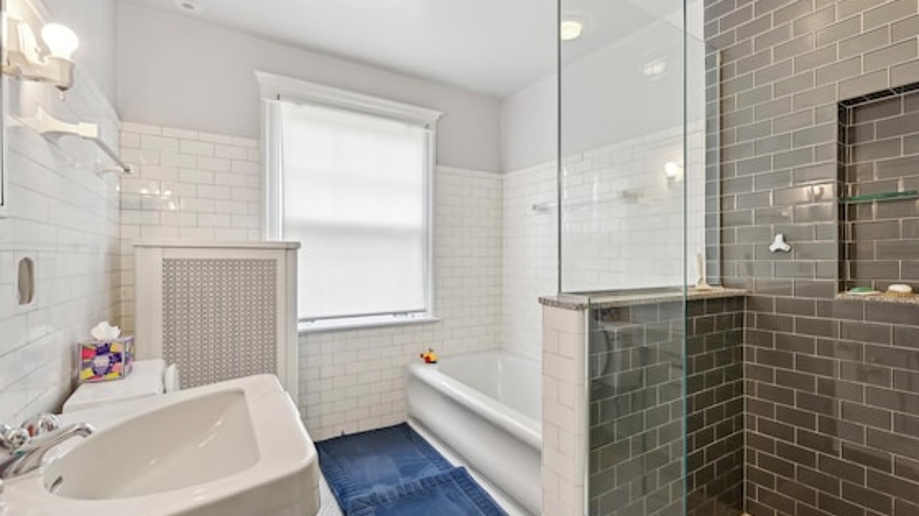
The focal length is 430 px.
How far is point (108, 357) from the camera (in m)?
1.647
